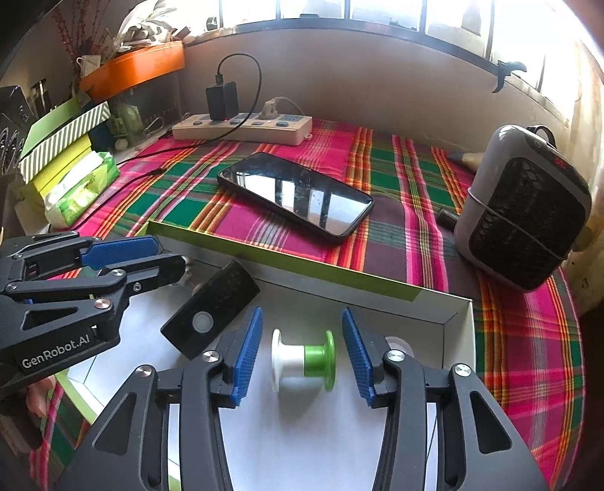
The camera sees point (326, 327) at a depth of 14.2 cm.
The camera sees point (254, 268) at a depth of 15.2 cm.
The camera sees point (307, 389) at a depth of 11.7 cm.
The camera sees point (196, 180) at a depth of 25.4 cm.
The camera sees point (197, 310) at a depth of 12.0 cm.
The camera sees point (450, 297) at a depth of 11.7 cm.
